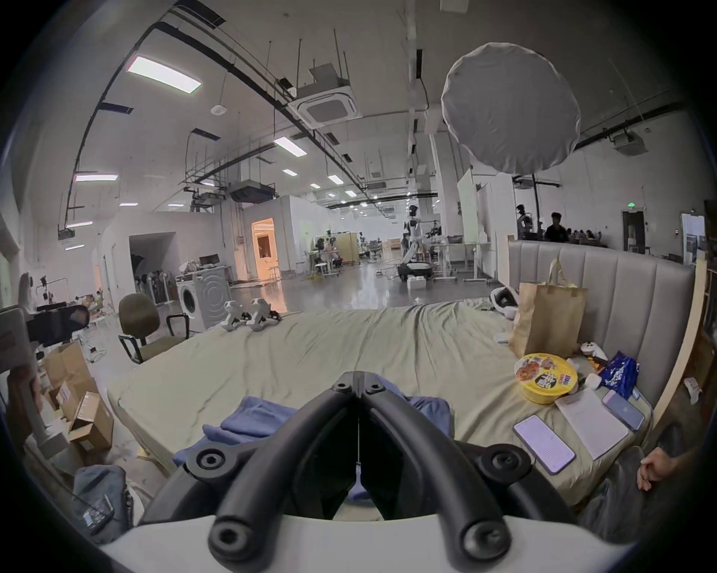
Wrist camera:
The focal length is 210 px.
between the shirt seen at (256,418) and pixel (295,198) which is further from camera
Pixel (295,198)
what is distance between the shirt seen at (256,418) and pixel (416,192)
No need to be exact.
Approximately 775cm
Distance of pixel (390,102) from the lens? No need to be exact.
Approximately 456cm
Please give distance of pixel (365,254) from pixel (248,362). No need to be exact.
Approximately 690cm
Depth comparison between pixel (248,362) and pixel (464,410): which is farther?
Pixel (248,362)
